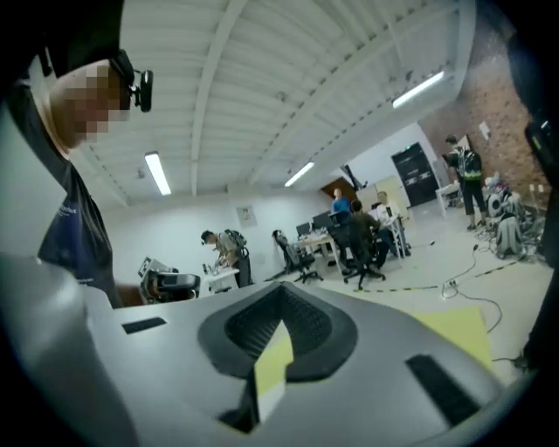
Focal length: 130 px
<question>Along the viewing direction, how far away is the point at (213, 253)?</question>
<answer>It's 2962 millimetres away.</answer>
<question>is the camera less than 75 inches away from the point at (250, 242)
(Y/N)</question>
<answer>N</answer>
